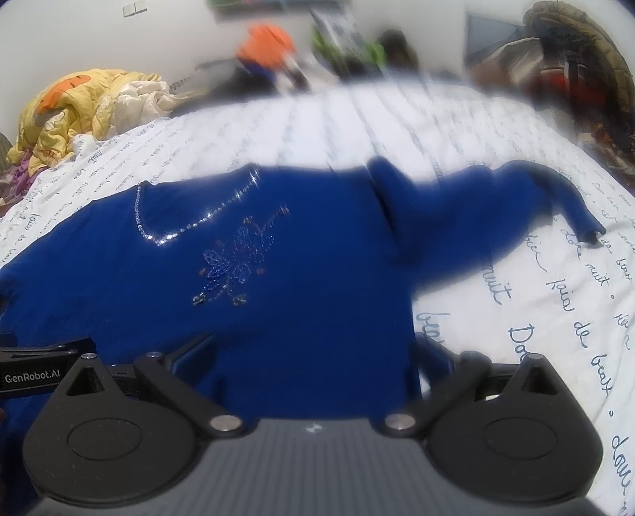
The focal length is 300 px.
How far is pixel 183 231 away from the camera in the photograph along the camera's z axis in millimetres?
273

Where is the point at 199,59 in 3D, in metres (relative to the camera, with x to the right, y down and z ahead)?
(-0.849, -1.528, 1.678)

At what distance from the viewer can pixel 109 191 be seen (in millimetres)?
375

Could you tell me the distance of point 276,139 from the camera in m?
0.432

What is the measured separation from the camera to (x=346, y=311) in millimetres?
192

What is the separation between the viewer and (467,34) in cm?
154.8

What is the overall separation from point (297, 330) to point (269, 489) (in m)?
0.146

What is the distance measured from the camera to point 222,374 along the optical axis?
16.5 cm

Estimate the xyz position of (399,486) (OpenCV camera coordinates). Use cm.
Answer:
(1.4, 3.6, 3.8)

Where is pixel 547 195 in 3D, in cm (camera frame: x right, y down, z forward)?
(28.1, -8.6, 26.8)

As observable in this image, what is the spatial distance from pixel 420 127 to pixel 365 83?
1.288 feet

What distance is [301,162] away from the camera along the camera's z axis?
361mm

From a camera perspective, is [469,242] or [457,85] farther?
[457,85]

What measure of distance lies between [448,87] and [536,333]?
0.770 metres

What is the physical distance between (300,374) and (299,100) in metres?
0.633

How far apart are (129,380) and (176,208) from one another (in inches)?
10.47

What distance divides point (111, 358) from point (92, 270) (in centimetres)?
11.9

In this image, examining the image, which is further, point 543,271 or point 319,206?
point 319,206

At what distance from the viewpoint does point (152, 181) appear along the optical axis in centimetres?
37.2

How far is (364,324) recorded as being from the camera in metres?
0.183

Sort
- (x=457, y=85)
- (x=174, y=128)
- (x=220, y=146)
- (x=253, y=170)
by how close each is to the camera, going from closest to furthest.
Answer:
1. (x=253, y=170)
2. (x=220, y=146)
3. (x=174, y=128)
4. (x=457, y=85)

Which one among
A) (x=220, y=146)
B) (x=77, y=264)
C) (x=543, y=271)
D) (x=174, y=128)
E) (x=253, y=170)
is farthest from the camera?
(x=174, y=128)
